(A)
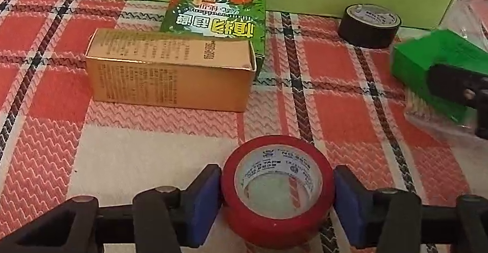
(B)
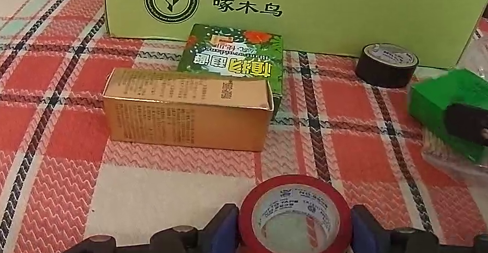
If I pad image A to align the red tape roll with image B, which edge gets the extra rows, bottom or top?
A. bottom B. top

B.

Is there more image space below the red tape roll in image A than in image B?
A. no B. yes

B.

